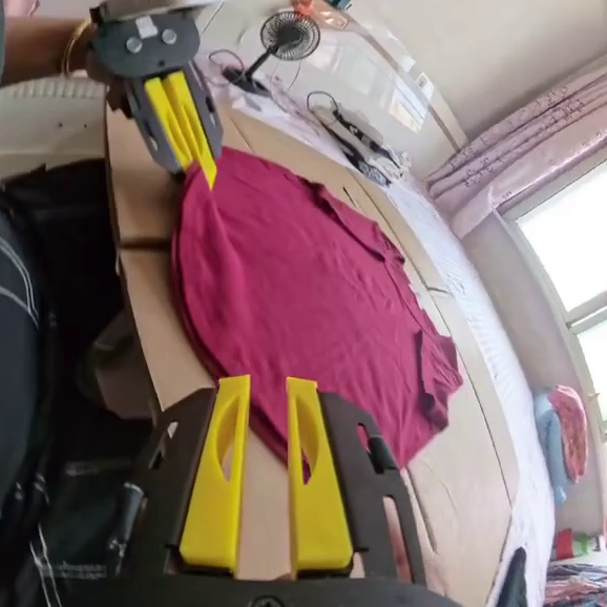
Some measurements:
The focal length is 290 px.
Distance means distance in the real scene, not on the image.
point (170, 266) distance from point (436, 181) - 2808mm
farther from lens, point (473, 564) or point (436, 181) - point (436, 181)
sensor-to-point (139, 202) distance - 311mm
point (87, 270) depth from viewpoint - 315mm
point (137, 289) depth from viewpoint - 256mm
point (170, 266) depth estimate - 296mm
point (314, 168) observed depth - 799mm
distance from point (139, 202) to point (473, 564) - 805mm
